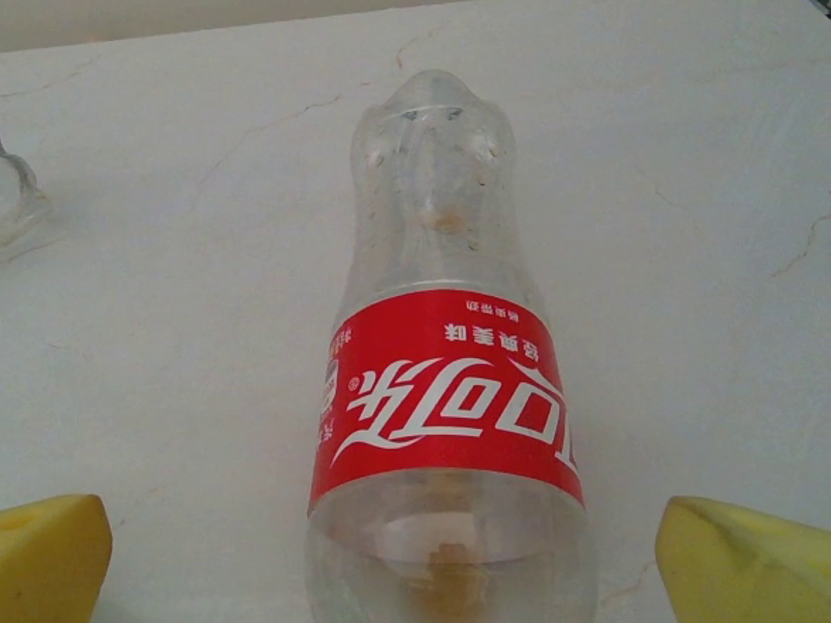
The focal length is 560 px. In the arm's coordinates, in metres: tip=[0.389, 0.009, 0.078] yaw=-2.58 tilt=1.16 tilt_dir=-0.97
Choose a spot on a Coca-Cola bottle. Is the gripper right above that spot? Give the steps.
Coca-Cola bottle: at (442, 411)
Where the gripper would land: (388, 546)
Error right in the image ≈ 0.011 m
Error up in the image ≈ 0.025 m
Image right, in the arm's axes = (cos(yaw), sin(yaw)) = (cos(-2.58), sin(-2.58)) = (-0.846, -0.533)
Image up, in the arm's axes = (-sin(yaw), cos(yaw)) = (0.533, -0.846)
Move = error right × image right + error up × image up = 0.011 × (-0.846, -0.533) + 0.025 × (0.533, -0.846) = (0.004, -0.027) m
Goal = tip + move = (0.389, 0.009) + (0.004, -0.027) = (0.393, -0.018) m
Distance to move = √(0.004² + (-0.027)²) = 0.027 m
Lined up (within 0.02 m)? 0.027 ≥ 0.02, so no
